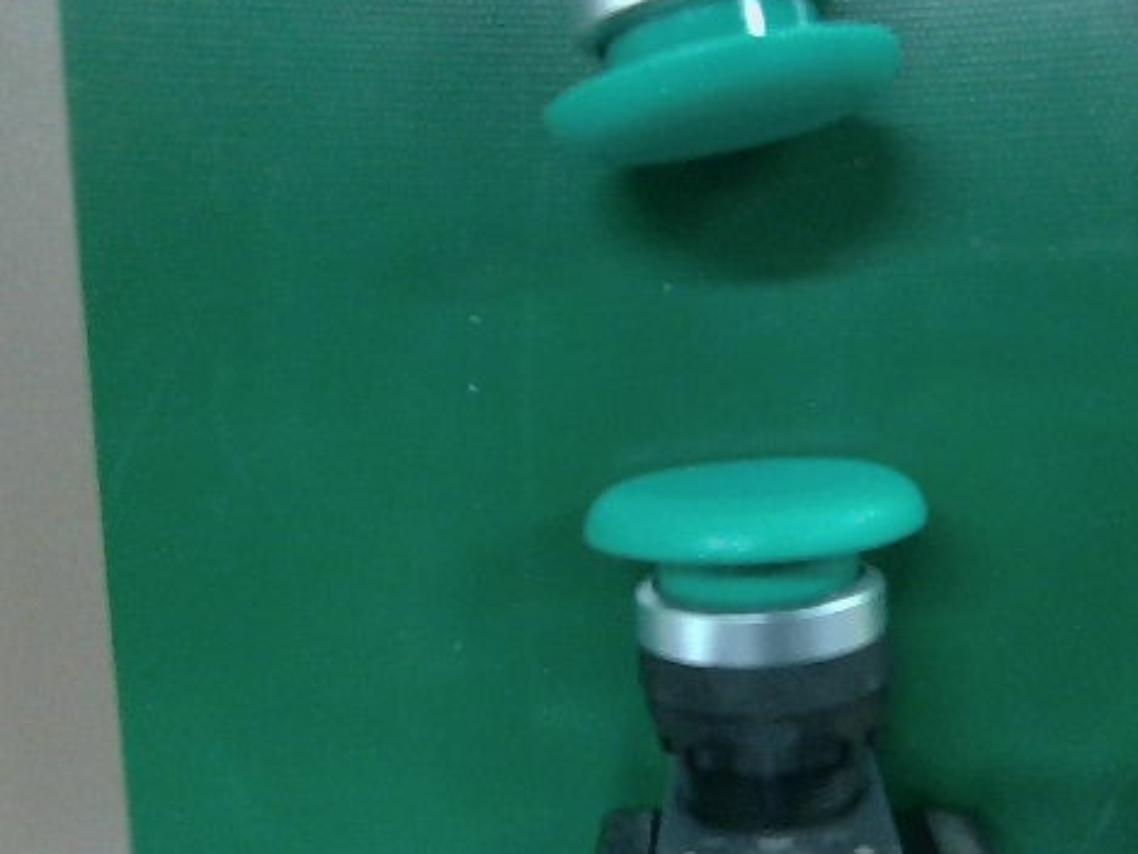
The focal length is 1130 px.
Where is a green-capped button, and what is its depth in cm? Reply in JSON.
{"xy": [755, 532], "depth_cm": 12.0}
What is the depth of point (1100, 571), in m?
0.14
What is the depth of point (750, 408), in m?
0.14
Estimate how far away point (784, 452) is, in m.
0.14
